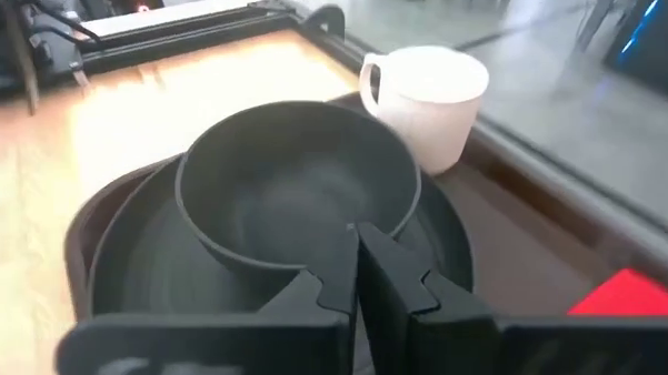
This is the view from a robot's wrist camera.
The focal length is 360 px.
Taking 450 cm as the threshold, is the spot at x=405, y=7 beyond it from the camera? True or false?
False
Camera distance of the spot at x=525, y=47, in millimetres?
Estimated at 2492 mm.
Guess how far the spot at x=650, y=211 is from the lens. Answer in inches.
It's about 57.8 in away.
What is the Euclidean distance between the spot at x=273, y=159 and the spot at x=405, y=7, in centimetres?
Best guess: 311.6 cm.
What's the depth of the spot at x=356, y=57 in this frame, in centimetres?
Close to 48.1 cm.
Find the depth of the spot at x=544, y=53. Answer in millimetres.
Roughly 2429 mm from the viewpoint.
